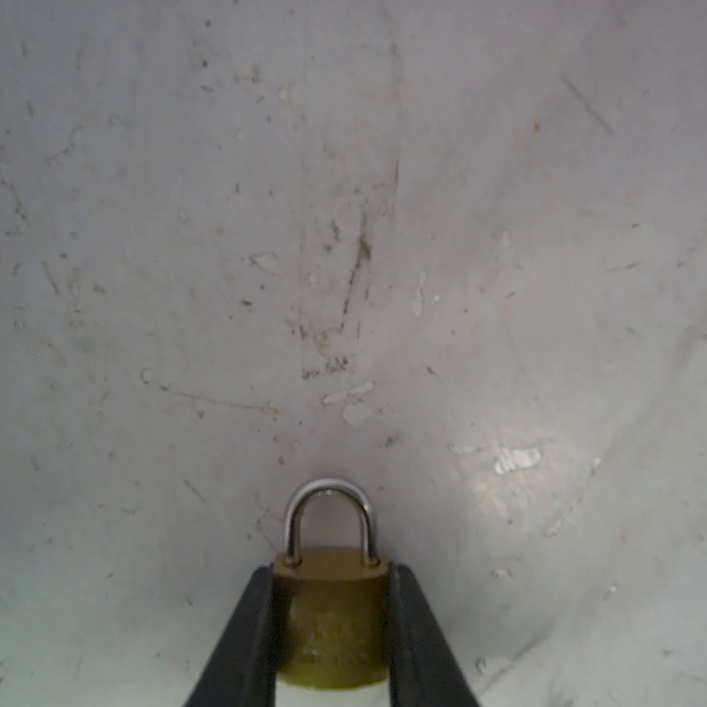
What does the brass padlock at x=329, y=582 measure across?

The brass padlock at x=329, y=582: about 2.4 cm.

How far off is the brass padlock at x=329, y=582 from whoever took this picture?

About 8.7 cm from the camera.

